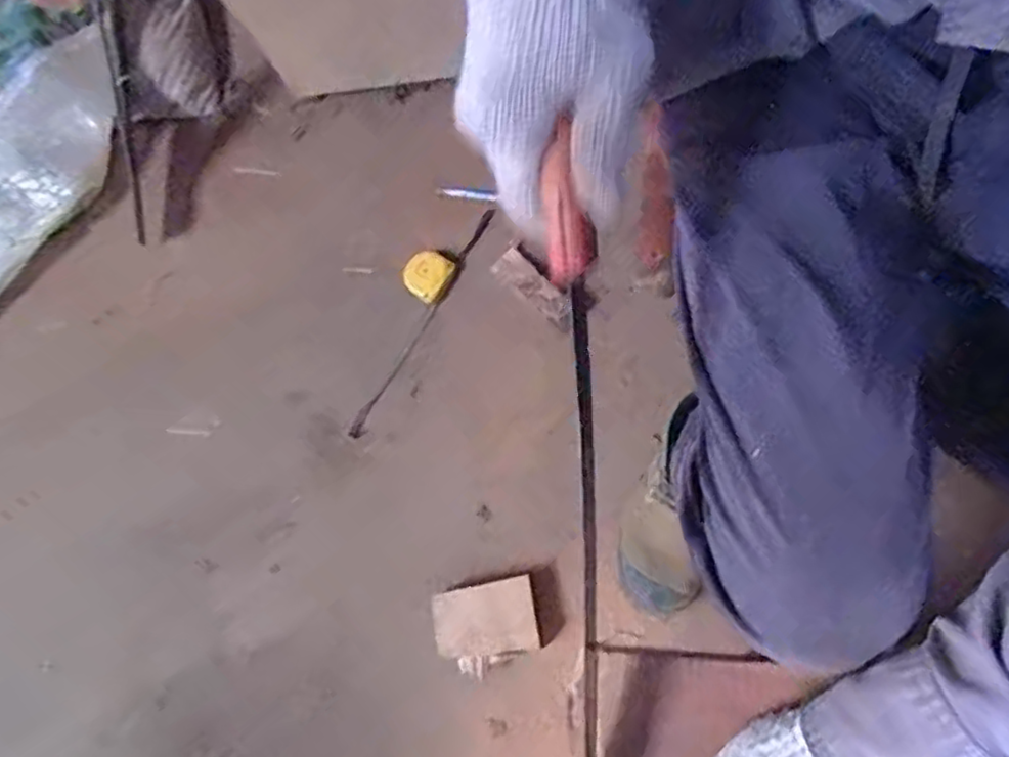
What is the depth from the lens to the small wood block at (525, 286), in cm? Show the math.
Opposite edges: (495, 261), (570, 326)
True size across the line of sight ≈ 12.2 cm
Apparent size = √((570 − 495)² + (326 − 261)²) = 99 px
Focal length ≈ 690 px
Distance from the camera = focal length × true size / apparent size = 690 × 12.2 / 99 = 85.0 cm
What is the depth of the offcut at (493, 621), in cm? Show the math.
Opposite edges: (433, 629), (536, 610)
True size across the line of sight ≈ 11.3 cm
Apparent size = √((536 − 433)² + (629 − 610)²) = 105 px
Distance from the camera = focal length × true size / apparent size = 690 × 11.3 / 105 = 74.3 cm
